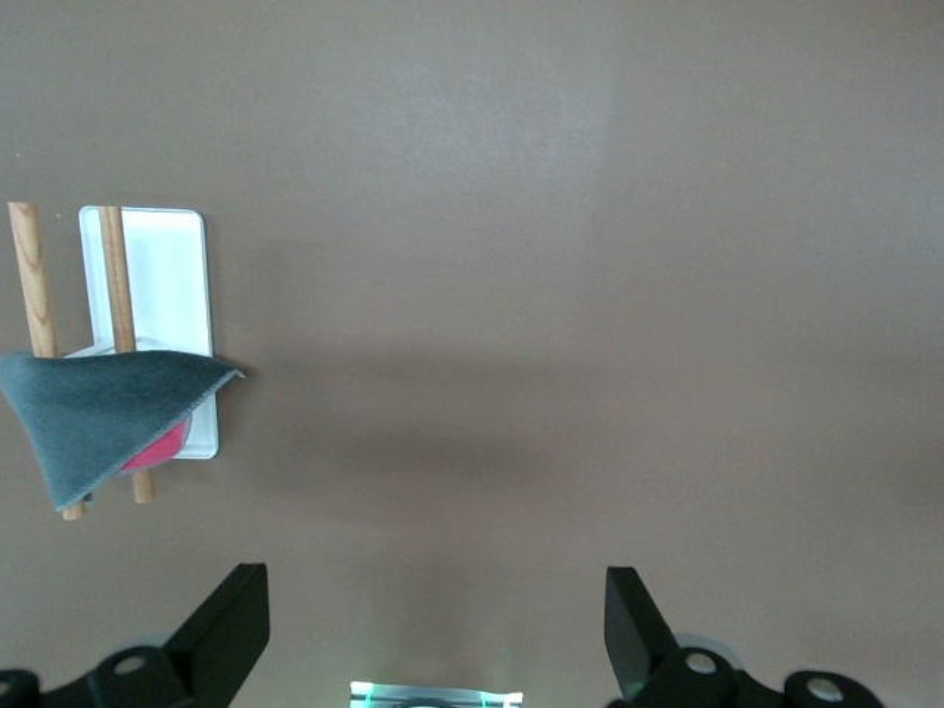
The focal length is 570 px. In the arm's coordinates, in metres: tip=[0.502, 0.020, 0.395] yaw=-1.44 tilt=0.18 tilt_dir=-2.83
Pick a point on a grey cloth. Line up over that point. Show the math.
Grey cloth: pixel (90, 412)
Where the gripper would land: (451, 317)
Gap right in the image ~ -0.268 m
Gap up in the image ~ -0.037 m
Image right, in the arm's axes = (cos(yaw), sin(yaw)) = (cos(-1.44), sin(-1.44)) = (0.130, -0.991)
Image up, in the arm's axes = (-sin(yaw), cos(yaw)) = (0.991, 0.130)
Move = gap right * image right + gap up * image up = -0.268 * (0.130, -0.991) + (-0.037) * (0.991, 0.130) = (-0.072, 0.261) m
Target = tip + move = (0.502, 0.020) + (-0.072, 0.261) = (0.430, 0.281) m
Length of the move = sqrt((-0.072)**2 + 0.261**2) = 0.271 m
Lined up before moving (within 0.02 m)? 0.271 >= 0.02, so no
